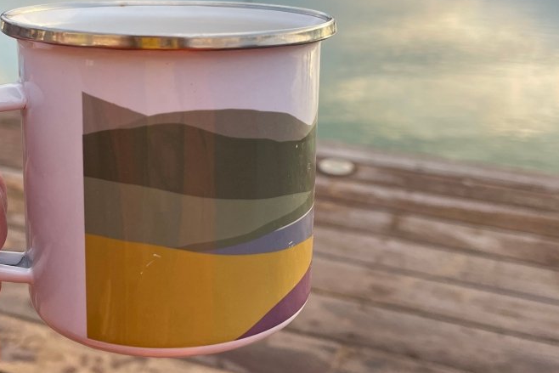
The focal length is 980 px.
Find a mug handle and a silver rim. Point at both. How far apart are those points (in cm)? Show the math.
Mug handle: pixel (6, 257), depth ≈ 27.8 cm
Silver rim: pixel (169, 40), depth ≈ 22.8 cm
Offset in the image plane ≈ 7.5 cm
Depth offset = 27.8 − 22.8 = 5.0 cm
Total distance = √(offset in the image plane² + depth offset²) = √(7.5² + 5.0²) = 9.0 cm
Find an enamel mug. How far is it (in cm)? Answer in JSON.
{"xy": [164, 170], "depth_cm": 23.9}
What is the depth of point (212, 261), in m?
0.247
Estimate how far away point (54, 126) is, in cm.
24.8
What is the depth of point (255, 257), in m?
0.252
